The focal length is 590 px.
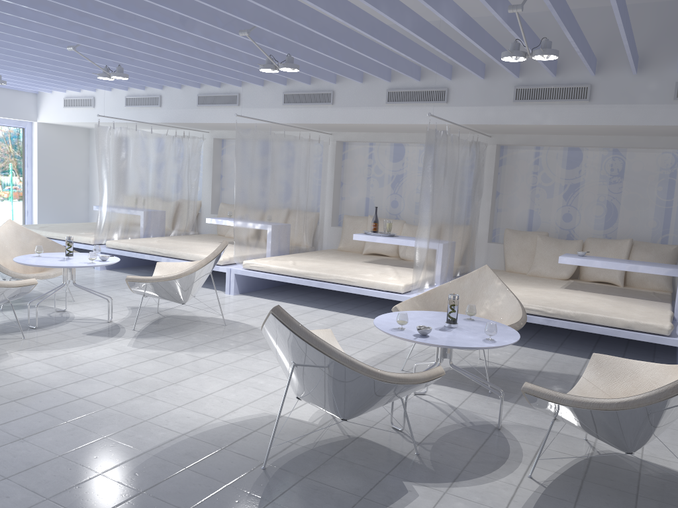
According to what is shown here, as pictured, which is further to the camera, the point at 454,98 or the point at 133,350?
the point at 454,98

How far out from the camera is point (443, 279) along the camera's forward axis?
6.01 metres

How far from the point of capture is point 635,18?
17.4 ft

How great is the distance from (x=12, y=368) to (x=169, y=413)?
51.7 inches

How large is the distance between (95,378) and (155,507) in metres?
1.61

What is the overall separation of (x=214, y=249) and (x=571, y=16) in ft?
15.4

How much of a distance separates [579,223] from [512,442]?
431 cm

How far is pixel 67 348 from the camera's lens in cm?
427

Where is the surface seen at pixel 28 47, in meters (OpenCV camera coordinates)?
(-3.24, -2.16, 6.12)

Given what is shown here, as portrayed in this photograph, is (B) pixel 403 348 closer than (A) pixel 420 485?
No

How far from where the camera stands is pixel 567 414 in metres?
2.56

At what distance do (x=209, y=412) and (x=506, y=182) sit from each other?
5.07m

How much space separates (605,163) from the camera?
6.59 metres

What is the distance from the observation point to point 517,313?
13.5 feet

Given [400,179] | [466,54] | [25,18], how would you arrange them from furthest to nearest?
[400,179] > [466,54] > [25,18]

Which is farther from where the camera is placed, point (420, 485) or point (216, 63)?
point (216, 63)

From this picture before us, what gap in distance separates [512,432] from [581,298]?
8.00 feet

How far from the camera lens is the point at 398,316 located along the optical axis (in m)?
3.23

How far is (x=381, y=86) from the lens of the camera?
6569 millimetres

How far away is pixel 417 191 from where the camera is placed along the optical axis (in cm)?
772

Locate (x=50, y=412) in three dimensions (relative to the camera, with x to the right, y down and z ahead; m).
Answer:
(-1.55, 0.85, 3.15)

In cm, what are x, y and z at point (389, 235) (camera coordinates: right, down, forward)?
(57, -20, 658)

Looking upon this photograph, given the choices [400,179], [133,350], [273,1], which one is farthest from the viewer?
[400,179]
